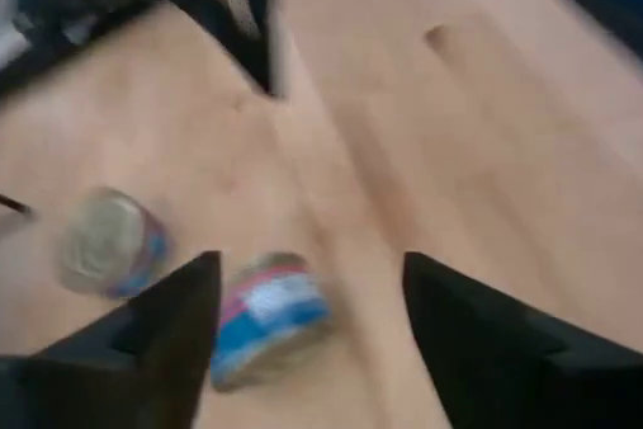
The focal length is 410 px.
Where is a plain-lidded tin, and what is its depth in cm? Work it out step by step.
Location: (114, 243)
Endpoints: (67, 227), (158, 270)
Span in the image = sqrt((158 - 67)^2 + (270 - 227)^2) = 101 px
Actual span: about 8.2 cm
Depth = focal length * actual span / span in the image = 410 * 8.2 / 101 = 33.3 cm
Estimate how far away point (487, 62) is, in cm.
29.9
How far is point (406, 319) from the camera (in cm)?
24.8
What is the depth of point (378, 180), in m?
0.294
